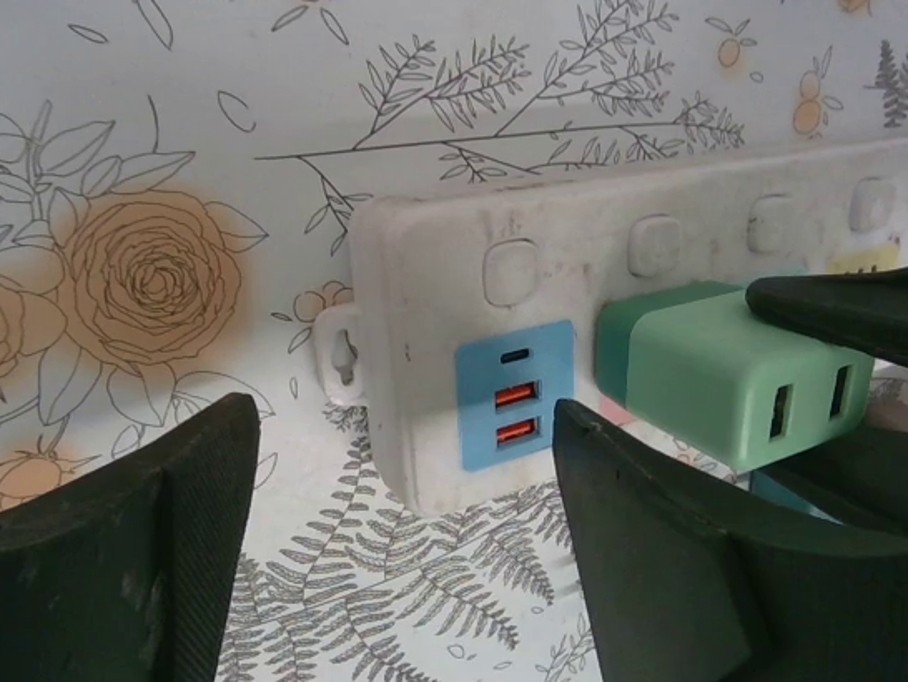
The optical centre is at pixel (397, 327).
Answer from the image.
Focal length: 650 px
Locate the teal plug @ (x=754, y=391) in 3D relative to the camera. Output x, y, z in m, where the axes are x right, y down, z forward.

(0.069, 0.013, 0.126)

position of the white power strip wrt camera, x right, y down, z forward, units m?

(0.013, -0.012, 0.146)

